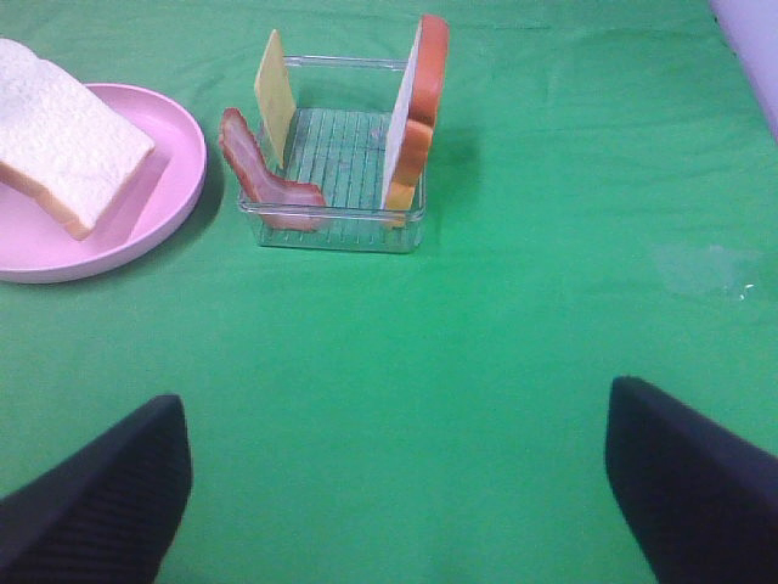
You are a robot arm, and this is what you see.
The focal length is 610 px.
Suppose a camera move to centre the plate seen at (39, 252) is too large. Which side of centre will the plate seen at (39, 252) end up on, right or left?
right
If I nudge the reddish bacon strip horizontally to increase its separation from the gripper, does it move right or left?
left
To spot the reddish bacon strip near the beginning of an edge-to-edge sweep of the photo, should the sweep begin at the left or right edge?
left
